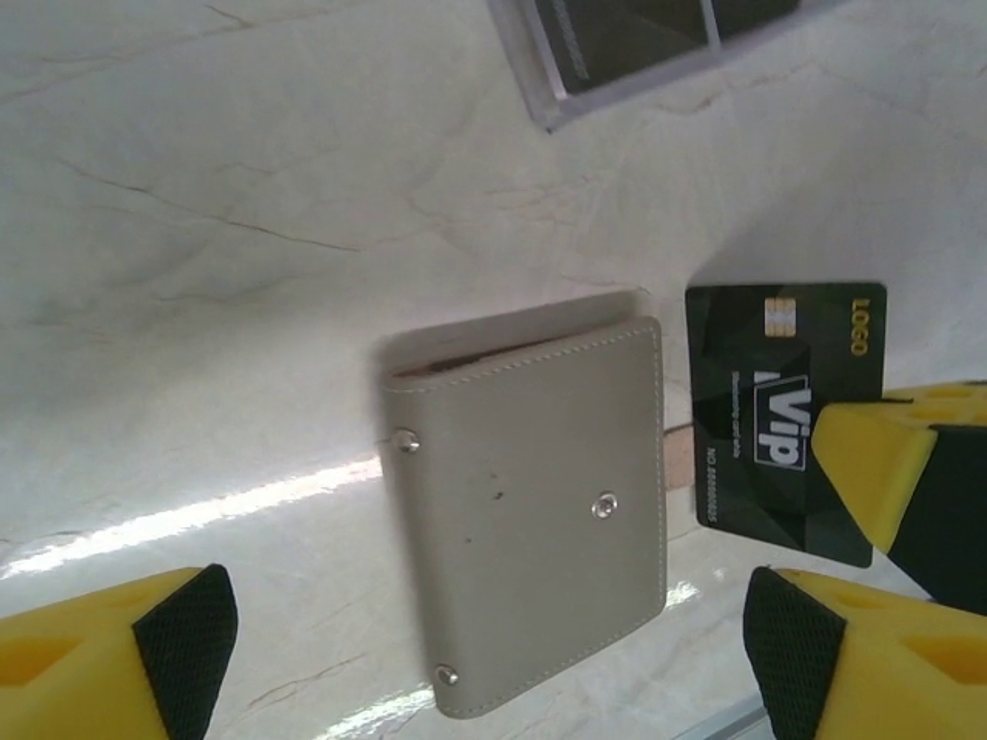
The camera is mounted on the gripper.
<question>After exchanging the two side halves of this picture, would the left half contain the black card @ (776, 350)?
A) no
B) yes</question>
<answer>B</answer>
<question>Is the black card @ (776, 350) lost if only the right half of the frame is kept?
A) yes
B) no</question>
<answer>B</answer>
